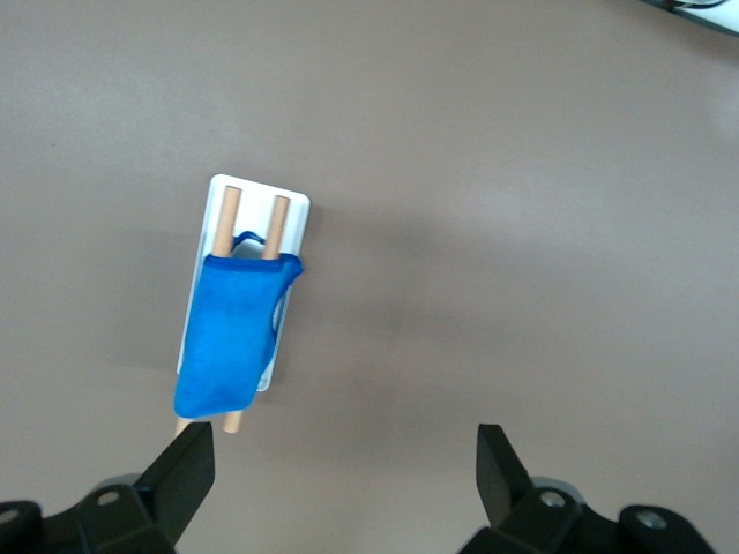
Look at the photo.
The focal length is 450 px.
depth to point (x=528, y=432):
0.640 m
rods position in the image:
(x=229, y=212)
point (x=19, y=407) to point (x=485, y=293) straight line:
0.564 m
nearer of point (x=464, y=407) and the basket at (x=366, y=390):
not in this picture
